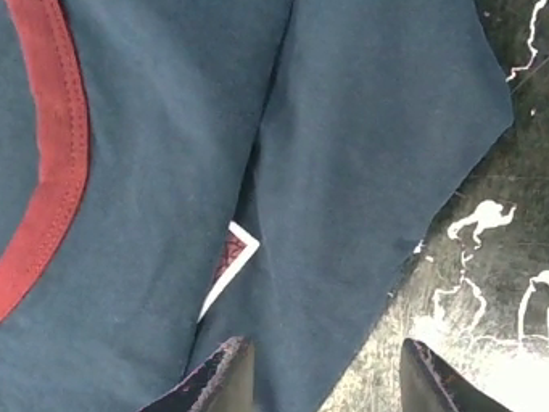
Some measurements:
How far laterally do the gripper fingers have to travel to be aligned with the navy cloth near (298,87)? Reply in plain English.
Roughly 0.9 centimetres to the left for the navy cloth.
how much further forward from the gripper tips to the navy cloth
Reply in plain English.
Close to 10.1 centimetres.
